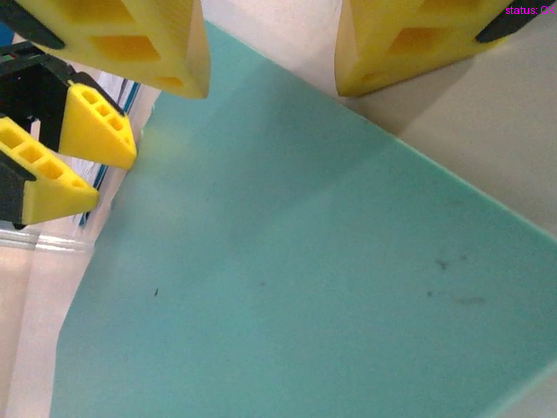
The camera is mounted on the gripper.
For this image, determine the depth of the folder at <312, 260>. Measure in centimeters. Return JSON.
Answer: {"answer_cm": 8.4}
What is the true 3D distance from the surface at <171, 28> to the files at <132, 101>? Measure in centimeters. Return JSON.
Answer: {"answer_cm": 27.2}
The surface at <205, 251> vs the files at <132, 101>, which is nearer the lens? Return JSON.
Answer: {"answer": "surface at <205, 251>"}
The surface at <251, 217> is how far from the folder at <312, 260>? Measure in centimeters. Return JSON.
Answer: {"answer_cm": 3.2}
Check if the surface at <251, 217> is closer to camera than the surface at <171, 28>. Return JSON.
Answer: {"answer": false}
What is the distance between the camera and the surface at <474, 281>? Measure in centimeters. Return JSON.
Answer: {"answer_cm": 5.6}
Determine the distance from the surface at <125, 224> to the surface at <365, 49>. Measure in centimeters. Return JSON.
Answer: {"answer_cm": 20.7}
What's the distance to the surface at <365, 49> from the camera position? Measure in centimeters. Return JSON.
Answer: {"answer_cm": 6.7}
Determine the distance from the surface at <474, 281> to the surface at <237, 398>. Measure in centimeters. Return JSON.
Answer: {"answer_cm": 6.8}
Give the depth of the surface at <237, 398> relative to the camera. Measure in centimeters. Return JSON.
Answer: {"answer_cm": 9.1}
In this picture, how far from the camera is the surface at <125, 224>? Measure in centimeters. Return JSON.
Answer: {"answer_cm": 23.1}
